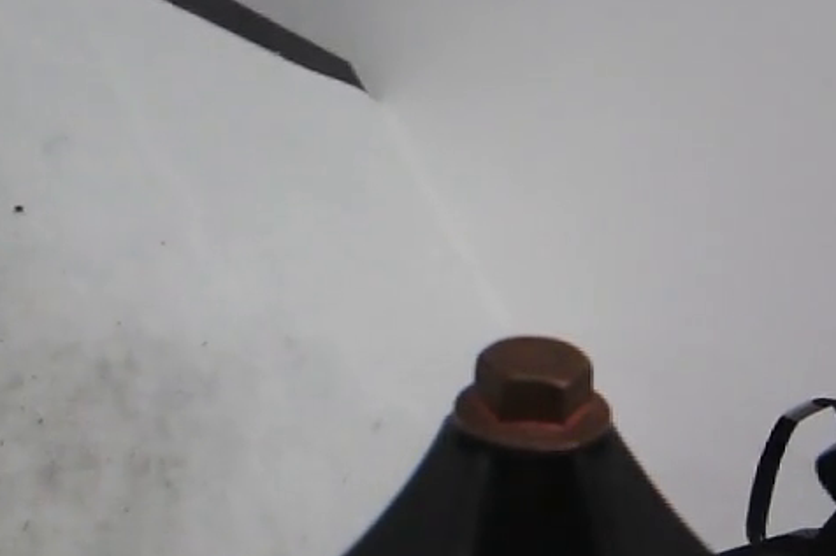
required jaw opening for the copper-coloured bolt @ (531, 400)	1.8 centimetres
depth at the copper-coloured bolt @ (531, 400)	10.9 centimetres
